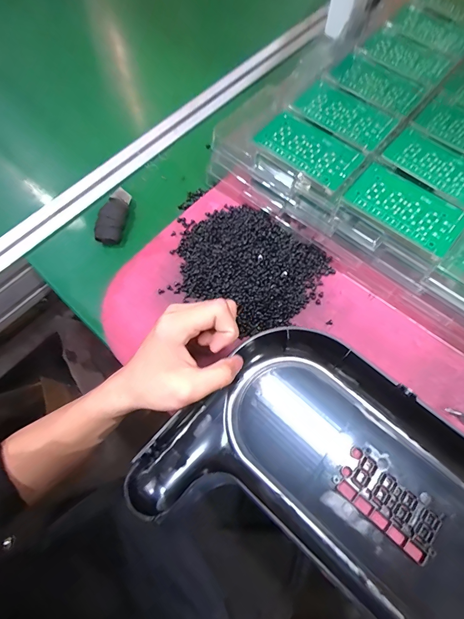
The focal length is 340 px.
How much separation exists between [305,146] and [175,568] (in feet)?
1.699

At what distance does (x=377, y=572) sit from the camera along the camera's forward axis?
0.259m

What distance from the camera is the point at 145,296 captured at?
35.9 cm

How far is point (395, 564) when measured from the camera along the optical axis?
0.861 feet

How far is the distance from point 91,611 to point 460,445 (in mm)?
428

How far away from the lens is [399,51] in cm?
41.4

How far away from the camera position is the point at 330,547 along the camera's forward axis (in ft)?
0.871

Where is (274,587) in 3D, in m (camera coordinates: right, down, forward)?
(0.053, 0.341, 0.418)

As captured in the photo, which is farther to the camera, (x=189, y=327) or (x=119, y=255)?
(x=119, y=255)

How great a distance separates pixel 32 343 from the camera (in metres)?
1.040

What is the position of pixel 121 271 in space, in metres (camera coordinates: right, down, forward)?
(-0.122, -0.042, 0.377)

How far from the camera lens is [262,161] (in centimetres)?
34.5

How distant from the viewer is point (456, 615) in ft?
0.811

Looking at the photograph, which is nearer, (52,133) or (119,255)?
(119,255)

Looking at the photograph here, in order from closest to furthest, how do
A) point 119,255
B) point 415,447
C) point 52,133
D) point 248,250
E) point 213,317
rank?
point 213,317 → point 415,447 → point 248,250 → point 119,255 → point 52,133

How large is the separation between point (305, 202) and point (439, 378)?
0.695 ft

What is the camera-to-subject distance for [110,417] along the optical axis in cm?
29.6

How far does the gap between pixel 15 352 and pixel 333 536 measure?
106.4 centimetres

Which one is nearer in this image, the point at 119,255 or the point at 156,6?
the point at 119,255

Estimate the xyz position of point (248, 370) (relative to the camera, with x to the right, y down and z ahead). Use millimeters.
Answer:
(15, 57, 317)

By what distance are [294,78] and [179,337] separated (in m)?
0.349

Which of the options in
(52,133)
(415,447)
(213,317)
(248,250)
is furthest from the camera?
(52,133)

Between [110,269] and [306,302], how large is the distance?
0.221 metres
